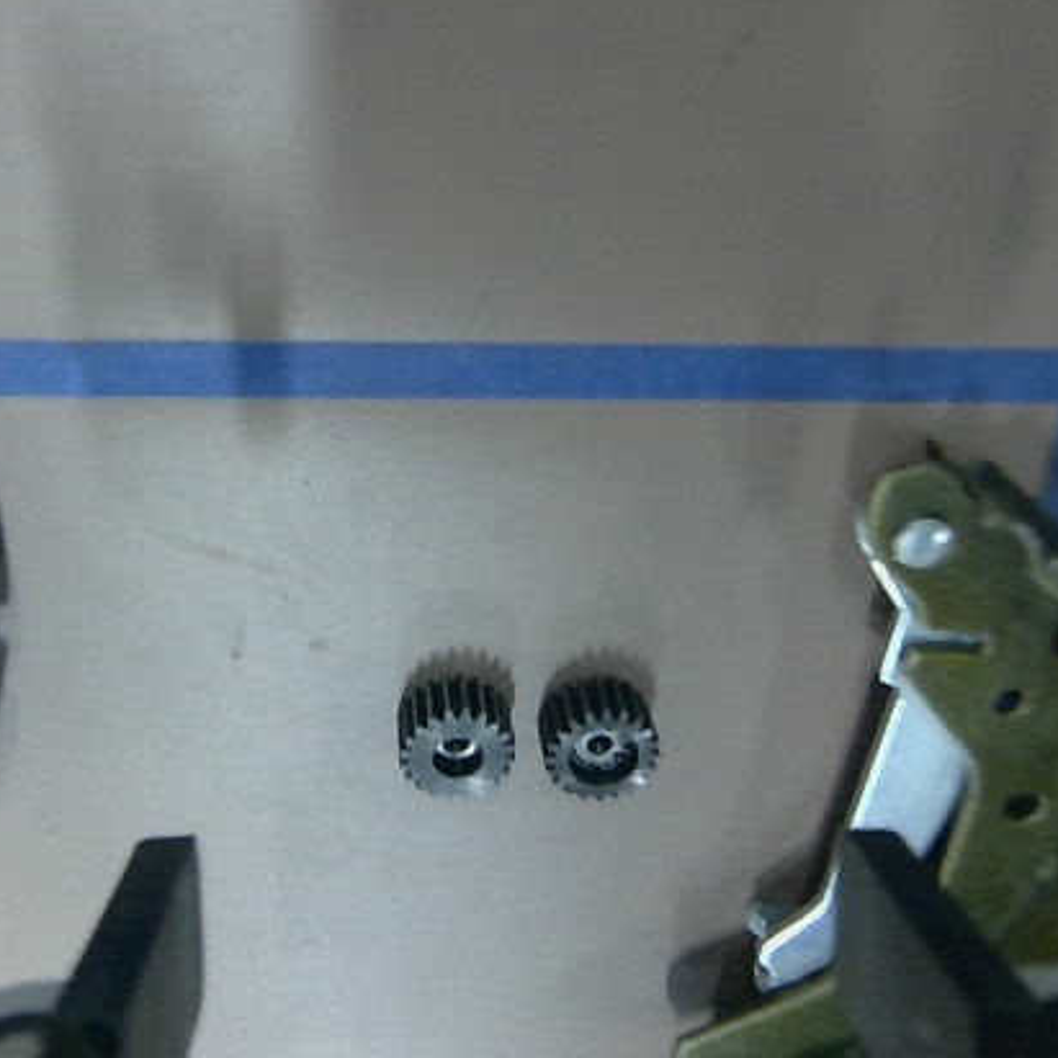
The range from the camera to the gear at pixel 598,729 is 218 millimeters.
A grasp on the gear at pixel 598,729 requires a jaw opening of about 21 millimeters.
